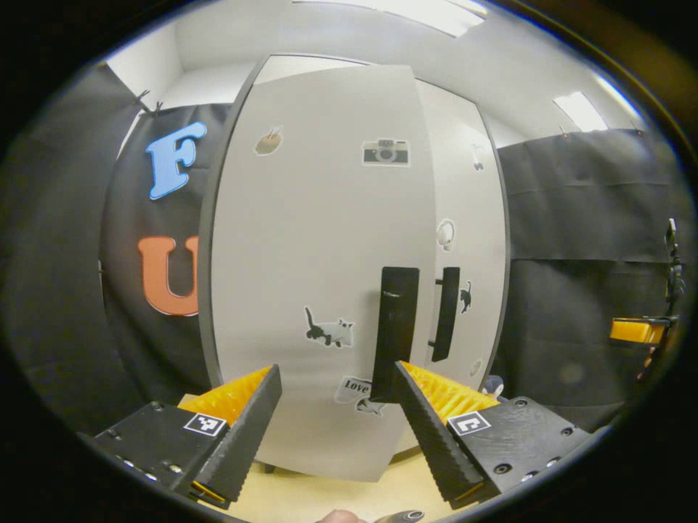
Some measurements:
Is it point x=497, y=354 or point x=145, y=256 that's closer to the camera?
Point x=145, y=256.
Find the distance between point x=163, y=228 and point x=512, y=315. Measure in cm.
156.5 cm.
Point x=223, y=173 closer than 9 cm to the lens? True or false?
False.
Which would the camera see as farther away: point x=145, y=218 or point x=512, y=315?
Point x=512, y=315.
